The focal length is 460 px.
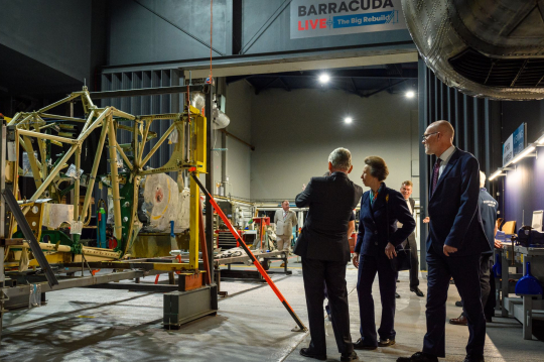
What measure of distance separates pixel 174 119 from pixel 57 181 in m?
1.58

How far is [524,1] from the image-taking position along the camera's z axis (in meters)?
2.34

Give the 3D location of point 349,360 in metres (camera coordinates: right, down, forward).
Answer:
(0.59, 1.37, 3.56)

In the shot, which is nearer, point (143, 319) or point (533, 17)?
point (533, 17)

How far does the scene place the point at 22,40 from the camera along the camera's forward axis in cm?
937

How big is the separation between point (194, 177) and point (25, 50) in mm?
6413

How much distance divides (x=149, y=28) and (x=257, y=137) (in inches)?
495

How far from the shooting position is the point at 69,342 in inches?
163

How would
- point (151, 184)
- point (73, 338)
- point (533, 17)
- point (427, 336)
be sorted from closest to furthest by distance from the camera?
point (533, 17), point (427, 336), point (73, 338), point (151, 184)

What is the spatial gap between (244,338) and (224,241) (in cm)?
572

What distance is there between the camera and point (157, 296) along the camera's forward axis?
23.4 ft

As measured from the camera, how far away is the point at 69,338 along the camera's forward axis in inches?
169

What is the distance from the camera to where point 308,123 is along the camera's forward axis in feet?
77.3

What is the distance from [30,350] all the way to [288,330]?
2.36 m

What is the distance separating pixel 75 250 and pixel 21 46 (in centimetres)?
630

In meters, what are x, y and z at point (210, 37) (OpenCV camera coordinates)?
(-1.53, -3.53, 11.43)

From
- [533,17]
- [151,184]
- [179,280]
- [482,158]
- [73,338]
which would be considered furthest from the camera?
[482,158]

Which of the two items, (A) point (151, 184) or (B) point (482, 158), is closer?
(A) point (151, 184)

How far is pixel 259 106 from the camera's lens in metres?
24.2

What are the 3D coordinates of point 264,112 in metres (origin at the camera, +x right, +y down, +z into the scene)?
(-0.40, -3.55, 24.08)

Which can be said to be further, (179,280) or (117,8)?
(117,8)

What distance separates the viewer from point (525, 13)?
2.42 metres

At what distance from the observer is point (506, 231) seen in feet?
25.0
